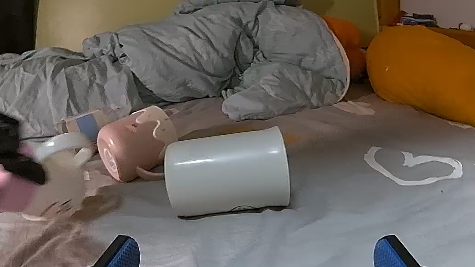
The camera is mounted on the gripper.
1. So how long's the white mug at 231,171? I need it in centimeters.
11.0 centimeters
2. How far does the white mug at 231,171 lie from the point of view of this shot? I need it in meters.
0.247 meters
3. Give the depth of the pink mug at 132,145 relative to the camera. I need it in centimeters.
32.7 centimeters
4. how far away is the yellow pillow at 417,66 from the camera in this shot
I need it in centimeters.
59.7 centimeters
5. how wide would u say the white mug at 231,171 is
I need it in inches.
2.8 inches
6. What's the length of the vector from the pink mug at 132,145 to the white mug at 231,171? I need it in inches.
6.2 inches
